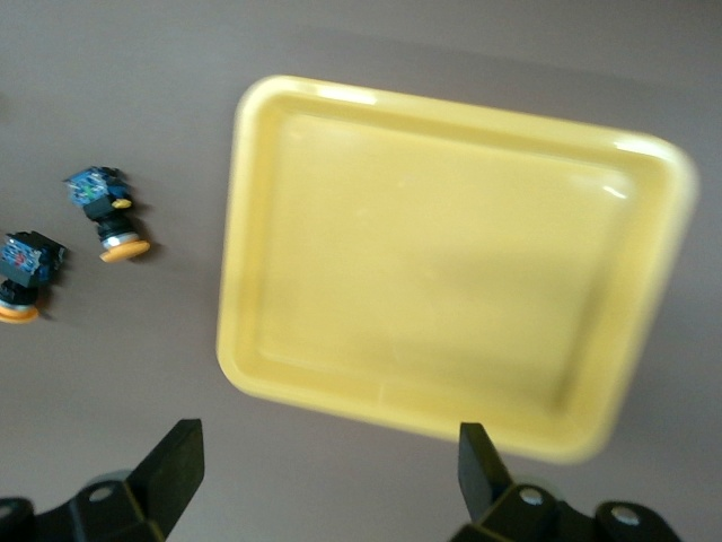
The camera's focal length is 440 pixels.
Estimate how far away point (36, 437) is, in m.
0.454
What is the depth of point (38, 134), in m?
0.383
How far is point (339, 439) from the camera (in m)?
0.413
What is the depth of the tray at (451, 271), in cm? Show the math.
Actual size ≈ 35.7 cm
Edge pixels: (226, 234), (656, 308)
Size in the image = √((656 - 226)² + (308 - 234)²) = 436 px
Depth = focal length · actual size / size in the image = 440 · 35.7 / 436 = 36.0 cm
